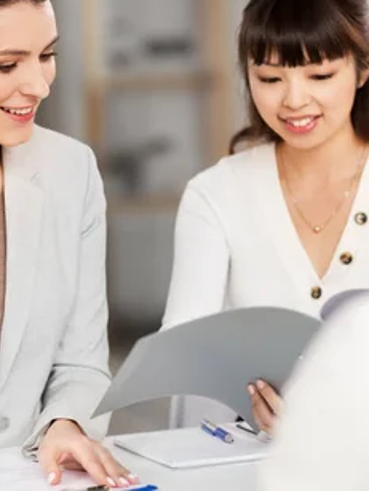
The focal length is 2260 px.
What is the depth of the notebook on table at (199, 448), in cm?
219.3
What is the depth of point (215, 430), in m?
2.238
